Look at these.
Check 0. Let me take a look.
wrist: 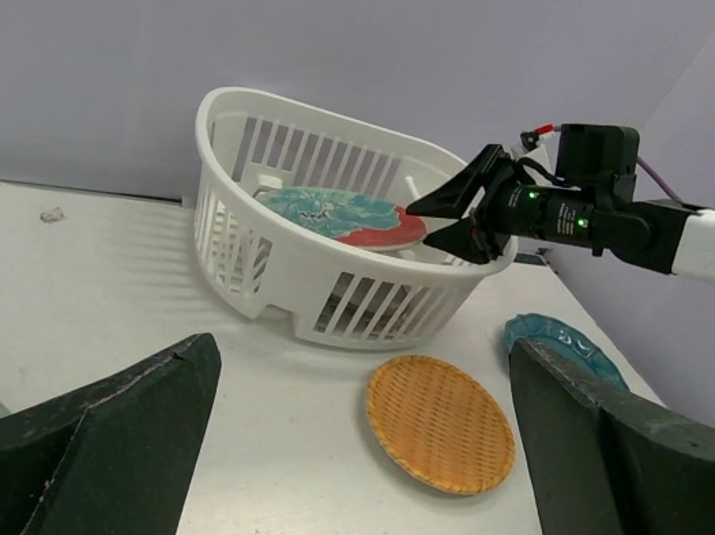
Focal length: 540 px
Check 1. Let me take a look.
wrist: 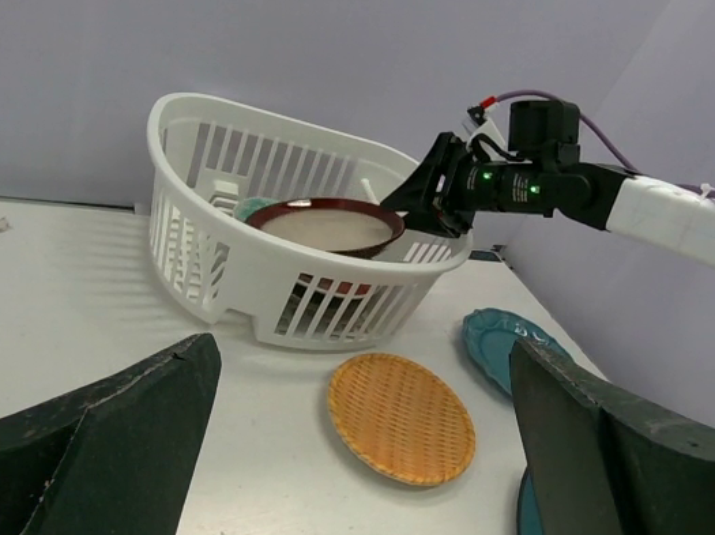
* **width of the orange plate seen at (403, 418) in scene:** 18 cm
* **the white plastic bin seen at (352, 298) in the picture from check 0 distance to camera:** 57 cm
